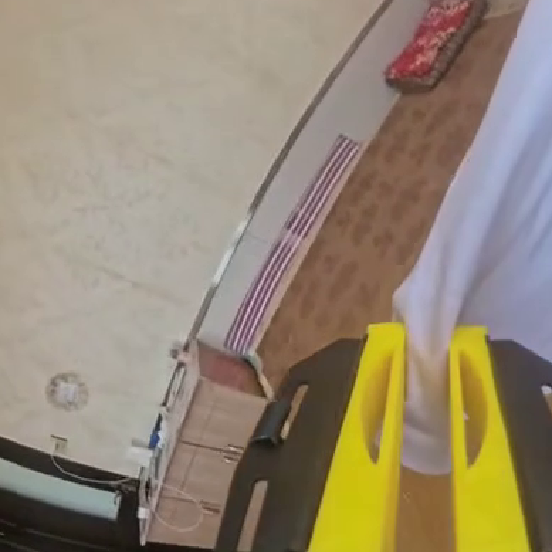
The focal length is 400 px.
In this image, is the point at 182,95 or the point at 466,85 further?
the point at 182,95

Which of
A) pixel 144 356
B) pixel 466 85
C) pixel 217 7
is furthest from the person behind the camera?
pixel 144 356

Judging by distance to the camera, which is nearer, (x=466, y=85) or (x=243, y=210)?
(x=466, y=85)

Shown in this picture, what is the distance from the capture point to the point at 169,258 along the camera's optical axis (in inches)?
91.38

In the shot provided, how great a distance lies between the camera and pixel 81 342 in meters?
2.336

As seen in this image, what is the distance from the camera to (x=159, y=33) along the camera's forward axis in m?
1.981

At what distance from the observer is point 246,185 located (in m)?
2.306

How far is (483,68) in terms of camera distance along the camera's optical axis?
1582 millimetres

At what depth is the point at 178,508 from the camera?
218.0 centimetres

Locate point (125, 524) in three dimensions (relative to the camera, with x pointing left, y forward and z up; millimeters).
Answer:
(1326, 2785, -1811)

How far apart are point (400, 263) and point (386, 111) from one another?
128.2 cm

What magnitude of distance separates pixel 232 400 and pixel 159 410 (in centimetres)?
70.3

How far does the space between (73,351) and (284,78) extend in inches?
76.45

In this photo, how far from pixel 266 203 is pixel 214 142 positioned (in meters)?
0.447

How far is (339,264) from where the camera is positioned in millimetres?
1957

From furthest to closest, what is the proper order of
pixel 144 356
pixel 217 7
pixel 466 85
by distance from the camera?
pixel 144 356 → pixel 217 7 → pixel 466 85

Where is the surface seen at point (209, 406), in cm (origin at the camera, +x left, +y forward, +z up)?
(37.7, 209.2, -66.1)

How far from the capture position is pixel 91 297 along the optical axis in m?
2.279

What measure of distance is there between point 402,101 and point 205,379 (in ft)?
6.155

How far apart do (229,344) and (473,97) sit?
1.919 metres

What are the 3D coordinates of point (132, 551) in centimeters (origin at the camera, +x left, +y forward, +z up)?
(137.6, 286.4, -212.7)

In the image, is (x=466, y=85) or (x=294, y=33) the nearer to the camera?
(x=466, y=85)

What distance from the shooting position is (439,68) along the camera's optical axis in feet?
6.088
